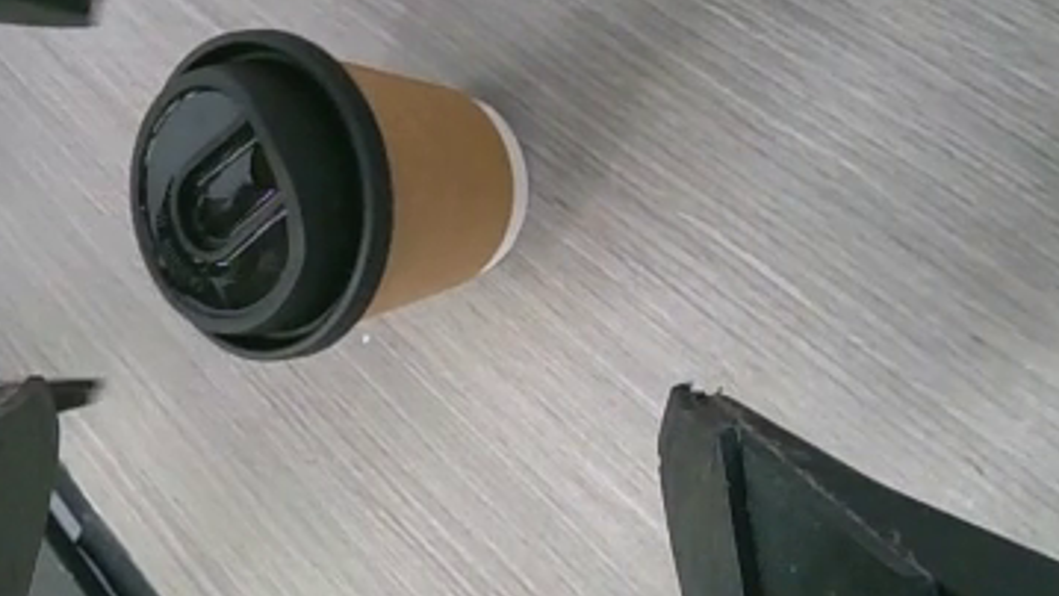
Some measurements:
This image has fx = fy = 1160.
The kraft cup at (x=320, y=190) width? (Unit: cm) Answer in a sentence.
For the kraft cup at (x=320, y=190), the width is 11.0 centimetres.
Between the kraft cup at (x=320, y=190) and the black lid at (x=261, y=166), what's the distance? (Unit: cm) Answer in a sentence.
Taking depth into account, the kraft cup at (x=320, y=190) and the black lid at (x=261, y=166) are 1.9 centimetres apart.
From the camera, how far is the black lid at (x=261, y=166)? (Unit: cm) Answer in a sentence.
Along the camera's viewing axis, the black lid at (x=261, y=166) is 29.3 centimetres out.
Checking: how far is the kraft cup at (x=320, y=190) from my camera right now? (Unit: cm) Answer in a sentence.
The kraft cup at (x=320, y=190) appears at a camera distance of 28.5 centimetres.
